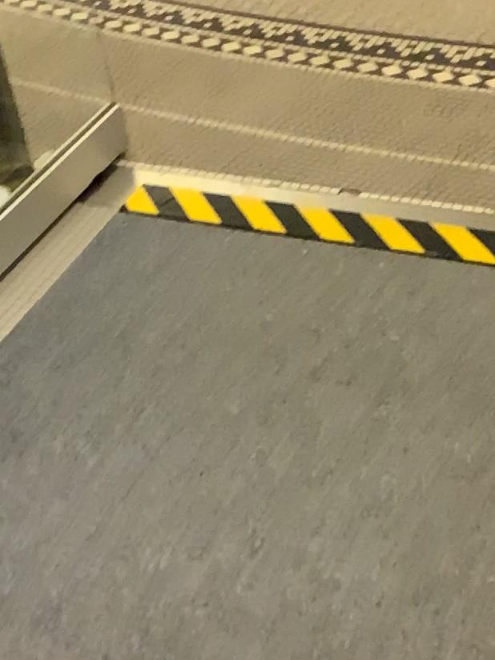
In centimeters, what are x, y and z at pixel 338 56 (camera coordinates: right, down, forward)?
(22, -66, 303)

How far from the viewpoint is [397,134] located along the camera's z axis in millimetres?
2718

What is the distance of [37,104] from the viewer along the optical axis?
301cm

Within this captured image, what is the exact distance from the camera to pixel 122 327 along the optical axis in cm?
231

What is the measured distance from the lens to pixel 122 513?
194 centimetres

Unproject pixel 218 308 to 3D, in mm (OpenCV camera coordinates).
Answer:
(-53, -39, 2316)

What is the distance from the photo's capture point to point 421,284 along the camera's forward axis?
230 centimetres

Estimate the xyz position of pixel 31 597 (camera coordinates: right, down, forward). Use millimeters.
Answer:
(-306, 379, 1829)

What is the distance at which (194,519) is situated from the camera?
75.1 inches

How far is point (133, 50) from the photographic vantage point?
10.5 feet

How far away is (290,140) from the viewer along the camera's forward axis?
2.75 metres

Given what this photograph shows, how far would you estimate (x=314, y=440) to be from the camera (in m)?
2.01
